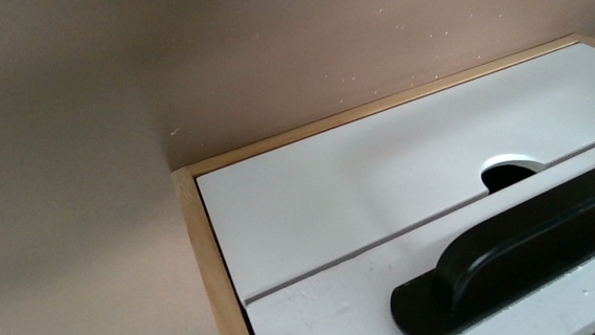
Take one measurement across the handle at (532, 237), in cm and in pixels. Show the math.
True size ≈ 3.8 cm
Opposite edges: (515, 206), (556, 278)
Size in pixels = √((556 - 515)² + (278 - 206)²) = 83 px
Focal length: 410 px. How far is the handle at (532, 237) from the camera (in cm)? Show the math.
Distance = focal length · true size / size in pixels = 410 · 3.8 / 83 = 18.8 cm
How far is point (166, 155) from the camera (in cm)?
24.8
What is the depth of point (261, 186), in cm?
24.6
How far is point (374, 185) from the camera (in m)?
0.239
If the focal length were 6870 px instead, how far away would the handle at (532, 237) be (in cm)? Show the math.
Distance = focal length · true size / size in pixels = 6870 · 3.8 / 83 = 314.5 cm
